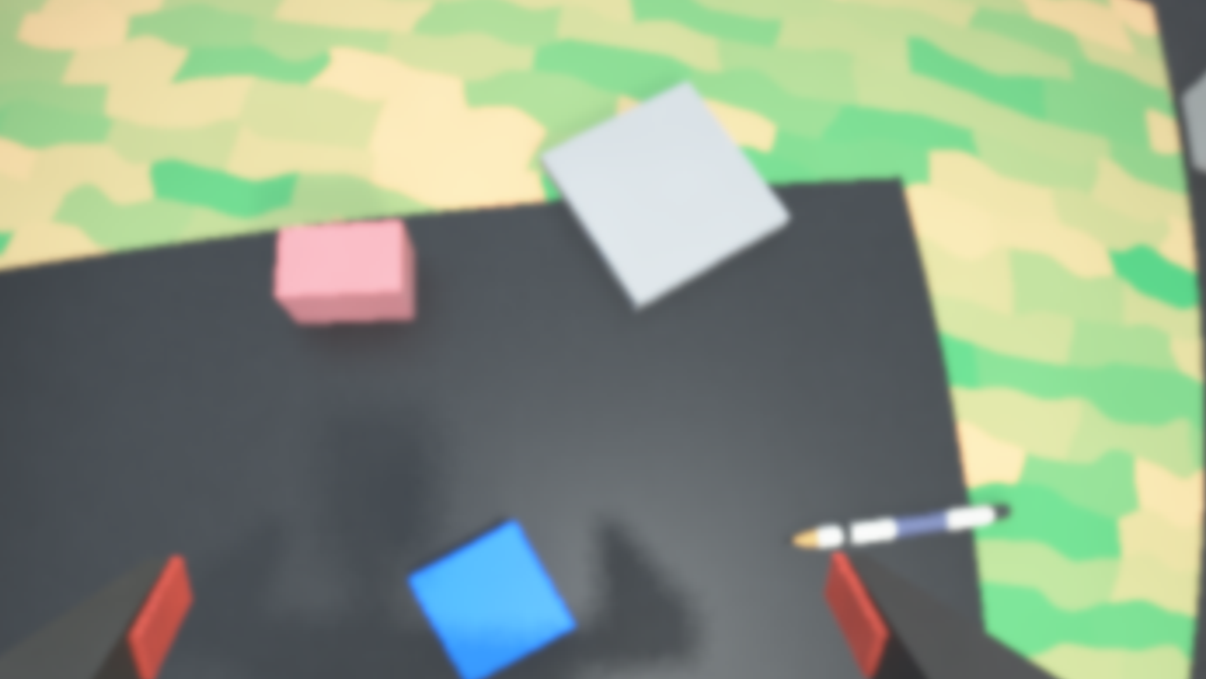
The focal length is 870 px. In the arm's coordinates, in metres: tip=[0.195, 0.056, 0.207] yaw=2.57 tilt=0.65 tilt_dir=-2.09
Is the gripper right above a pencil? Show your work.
Pencil: at (904, 527)
Spot straight below the gripper: (528, 586)
Gap right in the picture ≈ 0.166 m
Gap up in the picture ≈ 0.018 m
Picture right, in the arm's axes = (cos(yaw), sin(yaw)) = (cos(2.57), sin(2.57)) = (-0.841, 0.541)
Picture up, in the arm's axes = (-sin(yaw), cos(yaw)) = (-0.541, -0.841)
Move = gap right × picture right + gap up × picture up = 0.166 × (-0.841, 0.541) + 0.018 × (-0.541, -0.841) = (-0.149, 0.075) m
Target = tip + move = (0.195, 0.056) + (-0.149, 0.075) = (0.046, 0.131) m
Distance to move = √((-0.149)² + 0.075²) = 0.167 m
Lined up (within 0.02 m)? 0.167 ≥ 0.02, so no
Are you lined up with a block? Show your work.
Block: at (489, 604)
Spot straight below the gripper: (528, 586)
Gap right in the picture ≈ -0.015 m
Gap up in the picture ≈ -0.007 m
Picture right, in the arm's axes = (cos(yaw), sin(yaw)) = (cos(2.57), sin(2.57)) = (-0.841, 0.541)
Picture up, in the arm's axes = (-sin(yaw), cos(yaw)) = (-0.541, -0.841)
Move = gap right × picture right + gap up × picture up = -0.015 × (-0.841, 0.541) + (-0.007) × (-0.541, -0.841) = (0.016, -0.002) m
Target = tip + move = (0.195, 0.056) + (0.016, -0.002) = (0.211, 0.054) m
Distance to move = √(0.016² + (-0.002)²) = 0.016 m
Lined up (within 0.02 m)? 0.016 < 0.02, so yes
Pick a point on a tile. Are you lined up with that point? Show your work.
Tile: at (663, 193)
Spot straight below the gripper: (528, 586)
Gap right in the picture ≈ 0.064 m
Gap up in the picture ≈ 0.176 m
Picture right, in the arm's axes = (cos(yaw), sin(yaw)) = (cos(2.57), sin(2.57)) = (-0.841, 0.541)
Picture up, in the arm's axes = (-sin(yaw), cos(yaw)) = (-0.541, -0.841)
Move = gap right × picture right + gap up × picture up = 0.064 × (-0.841, 0.541) + 0.176 × (-0.541, -0.841) = (-0.149, -0.113) m
Target = tip + move = (0.195, 0.056) + (-0.149, -0.113) = (0.046, -0.057) m
Distance to move = √((-0.149)² + (-0.113)²) = 0.187 m
Lined up (within 0.02 m)? 0.187 ≥ 0.02, so no
